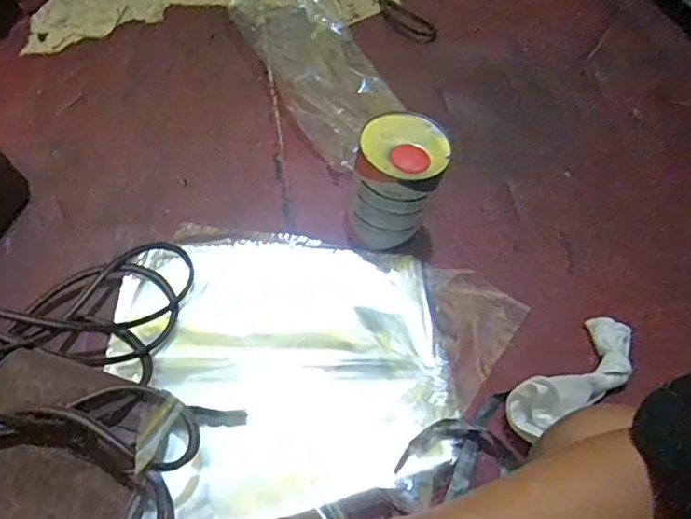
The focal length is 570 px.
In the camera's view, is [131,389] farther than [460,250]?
No

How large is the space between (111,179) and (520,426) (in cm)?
59.1

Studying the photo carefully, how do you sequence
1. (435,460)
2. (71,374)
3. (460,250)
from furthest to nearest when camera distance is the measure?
(460,250)
(435,460)
(71,374)

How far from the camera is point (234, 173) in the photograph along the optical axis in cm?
77.1

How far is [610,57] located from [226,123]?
0.618 meters

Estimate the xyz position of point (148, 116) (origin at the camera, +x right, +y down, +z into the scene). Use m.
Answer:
(-0.293, -0.213, 0.833)

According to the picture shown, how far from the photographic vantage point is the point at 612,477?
16.40 inches

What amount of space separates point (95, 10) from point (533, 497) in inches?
38.07

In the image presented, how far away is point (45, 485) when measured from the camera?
475 mm

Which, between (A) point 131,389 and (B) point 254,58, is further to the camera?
(B) point 254,58

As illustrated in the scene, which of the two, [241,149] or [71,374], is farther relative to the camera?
[241,149]

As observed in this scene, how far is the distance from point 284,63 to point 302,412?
1.776 feet

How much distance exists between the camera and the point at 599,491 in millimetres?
412

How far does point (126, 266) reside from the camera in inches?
25.27

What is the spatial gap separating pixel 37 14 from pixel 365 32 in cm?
55.1

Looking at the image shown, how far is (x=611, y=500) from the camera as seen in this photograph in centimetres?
40.4

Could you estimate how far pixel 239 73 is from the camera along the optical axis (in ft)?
2.919

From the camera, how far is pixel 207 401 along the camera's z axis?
23.64 inches

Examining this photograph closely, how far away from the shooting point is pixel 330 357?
61.7 cm

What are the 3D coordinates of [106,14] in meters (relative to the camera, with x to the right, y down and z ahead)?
(-0.406, -0.416, 0.945)

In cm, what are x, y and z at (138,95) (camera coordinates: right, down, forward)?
(-31.7, -25.1, 85.5)

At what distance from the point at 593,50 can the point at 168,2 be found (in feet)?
2.366

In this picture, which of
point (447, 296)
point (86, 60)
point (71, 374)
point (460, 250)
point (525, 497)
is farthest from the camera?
point (86, 60)
